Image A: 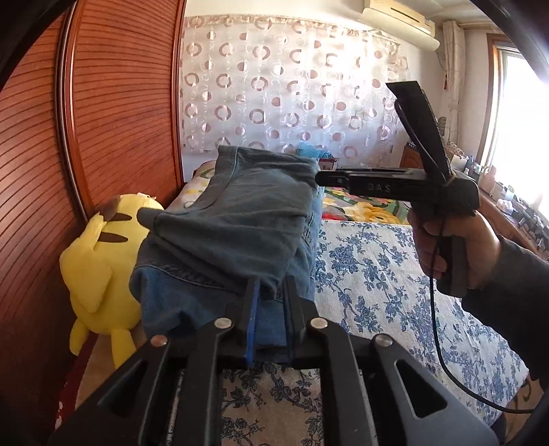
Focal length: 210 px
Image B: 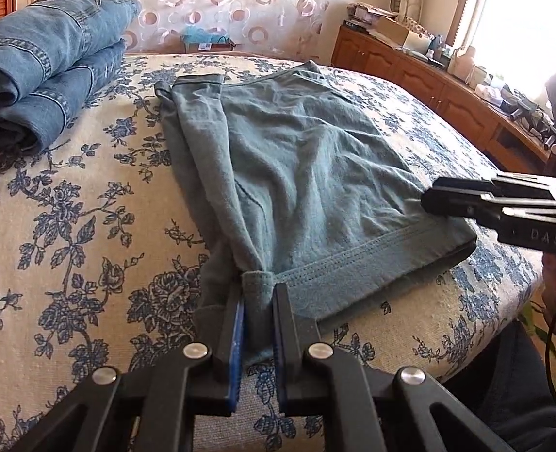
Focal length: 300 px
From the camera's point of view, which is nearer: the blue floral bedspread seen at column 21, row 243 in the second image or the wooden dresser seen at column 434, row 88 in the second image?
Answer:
Between the blue floral bedspread seen at column 21, row 243 in the second image and the wooden dresser seen at column 434, row 88 in the second image, the one closer to the camera is the blue floral bedspread.
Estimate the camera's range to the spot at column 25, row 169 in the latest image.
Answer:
The picture puts the spot at column 25, row 169 in the latest image at a depth of 0.161m.
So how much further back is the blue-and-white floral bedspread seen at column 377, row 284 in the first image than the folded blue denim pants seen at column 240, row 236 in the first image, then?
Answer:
The blue-and-white floral bedspread seen at column 377, row 284 in the first image is more remote from the camera than the folded blue denim pants seen at column 240, row 236 in the first image by 0.128m.
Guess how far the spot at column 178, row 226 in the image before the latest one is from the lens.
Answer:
The camera is separated from the spot at column 178, row 226 in the image before the latest one by 0.153m.
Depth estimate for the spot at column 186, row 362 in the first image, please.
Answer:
The spot at column 186, row 362 in the first image sits 0.060m from the camera.
